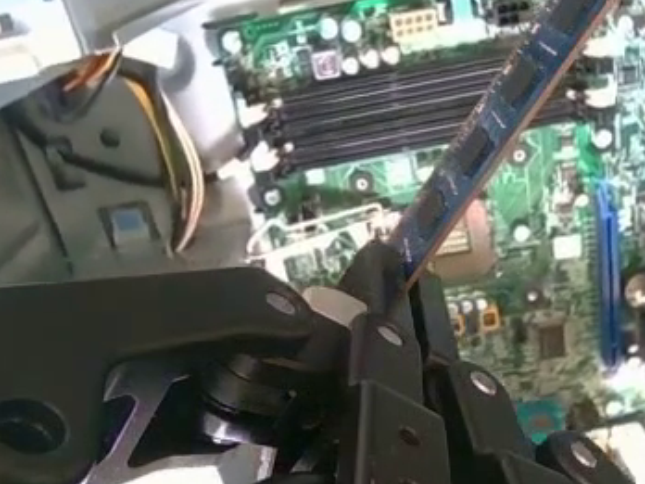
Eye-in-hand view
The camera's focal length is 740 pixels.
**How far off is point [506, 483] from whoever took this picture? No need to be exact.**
That's 9 cm.

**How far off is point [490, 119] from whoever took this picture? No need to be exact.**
That's 15 cm.

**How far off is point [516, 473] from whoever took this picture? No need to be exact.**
That's 9 cm.

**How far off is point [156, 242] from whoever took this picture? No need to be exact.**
That's 38 cm.

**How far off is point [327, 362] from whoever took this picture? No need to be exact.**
That's 11 cm.

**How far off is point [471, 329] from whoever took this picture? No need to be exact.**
That's 38 cm.

